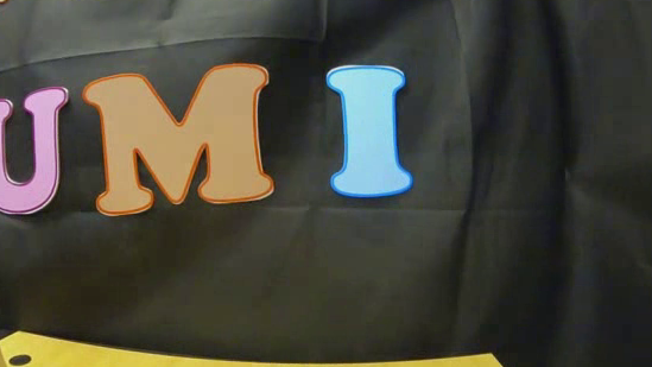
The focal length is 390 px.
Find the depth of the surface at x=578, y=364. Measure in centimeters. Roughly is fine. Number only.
68

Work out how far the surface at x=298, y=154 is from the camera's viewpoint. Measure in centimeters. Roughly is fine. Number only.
74

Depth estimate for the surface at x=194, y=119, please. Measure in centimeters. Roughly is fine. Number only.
71

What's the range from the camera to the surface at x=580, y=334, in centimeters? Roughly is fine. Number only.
71

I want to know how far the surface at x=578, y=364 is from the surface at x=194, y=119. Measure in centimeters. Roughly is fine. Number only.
104

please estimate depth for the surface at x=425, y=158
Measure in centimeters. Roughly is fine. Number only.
76

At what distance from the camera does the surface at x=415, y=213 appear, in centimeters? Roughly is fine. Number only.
75

